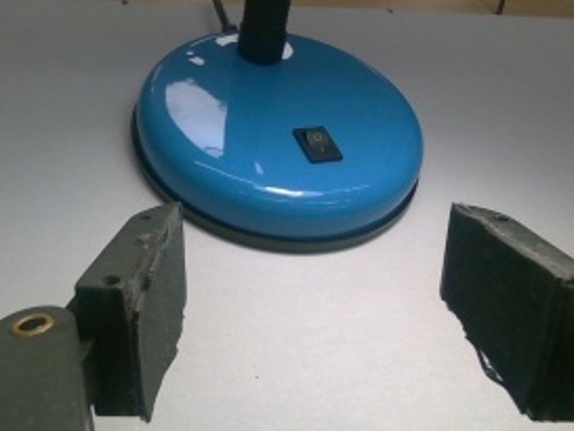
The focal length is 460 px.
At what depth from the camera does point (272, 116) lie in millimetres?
209

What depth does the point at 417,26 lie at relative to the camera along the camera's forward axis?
36.0cm

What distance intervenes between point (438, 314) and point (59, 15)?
27.3 cm

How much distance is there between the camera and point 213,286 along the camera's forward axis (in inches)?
6.81

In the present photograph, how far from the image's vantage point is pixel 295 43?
25.7 cm

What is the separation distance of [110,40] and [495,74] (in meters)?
0.260

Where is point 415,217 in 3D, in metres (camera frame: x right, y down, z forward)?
(0.061, 0.001, 0.219)

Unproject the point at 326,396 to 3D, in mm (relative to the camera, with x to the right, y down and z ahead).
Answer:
(13, 61, 153)

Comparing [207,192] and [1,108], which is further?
[1,108]

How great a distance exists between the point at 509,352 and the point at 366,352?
0.095 m

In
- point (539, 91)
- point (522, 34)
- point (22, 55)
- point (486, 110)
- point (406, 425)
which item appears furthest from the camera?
point (522, 34)

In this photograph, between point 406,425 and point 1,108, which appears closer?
point 406,425

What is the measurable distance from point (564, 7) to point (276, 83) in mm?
449

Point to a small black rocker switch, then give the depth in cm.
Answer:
(318, 144), 19.9 cm

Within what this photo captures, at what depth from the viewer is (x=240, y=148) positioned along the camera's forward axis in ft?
0.628

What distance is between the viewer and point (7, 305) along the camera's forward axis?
0.152 meters

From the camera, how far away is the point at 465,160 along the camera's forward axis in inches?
10.15

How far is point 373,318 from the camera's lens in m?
0.178
